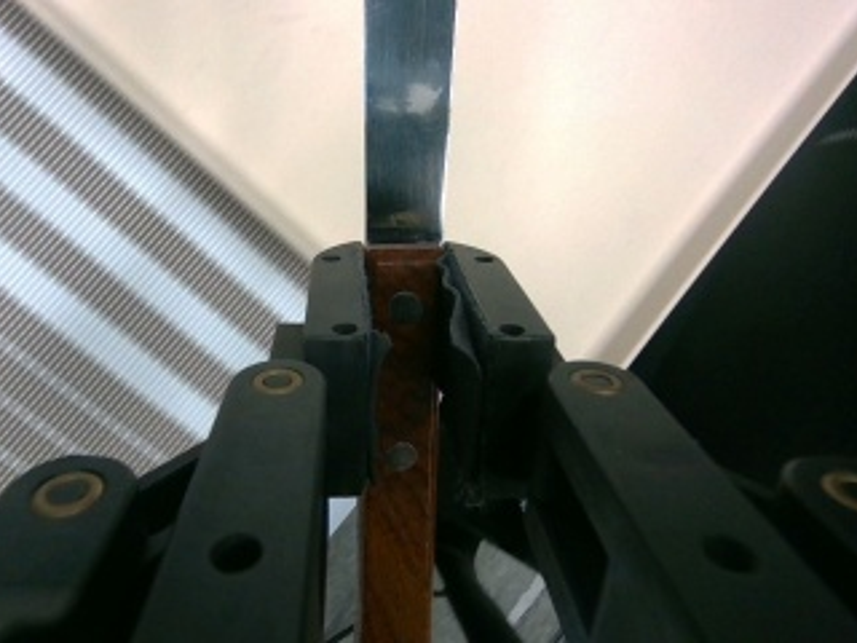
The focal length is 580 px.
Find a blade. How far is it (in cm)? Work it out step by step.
Pixel: (411, 121)
Edge pixels: (365, 121), (448, 121)
Size in the image = 448 - 365 = 83 px
Actual size: about 1.3 cm
Depth = focal length * actual size / size in the image = 580 * 1.3 / 83 = 9.1 cm
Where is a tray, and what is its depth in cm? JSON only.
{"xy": [628, 162], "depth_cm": 21.1}
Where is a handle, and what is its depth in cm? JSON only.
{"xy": [403, 483], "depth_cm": 10.3}
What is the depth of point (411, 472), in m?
0.103
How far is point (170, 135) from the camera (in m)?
0.172
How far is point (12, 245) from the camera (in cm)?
16.5
